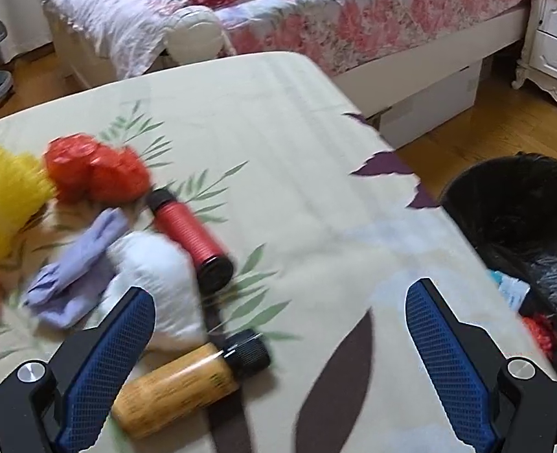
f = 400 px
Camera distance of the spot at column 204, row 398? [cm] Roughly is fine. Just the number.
15
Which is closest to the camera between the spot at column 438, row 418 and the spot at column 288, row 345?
spot at column 438, row 418
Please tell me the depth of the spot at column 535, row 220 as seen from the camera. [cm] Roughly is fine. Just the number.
41
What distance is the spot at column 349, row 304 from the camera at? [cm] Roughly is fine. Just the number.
20
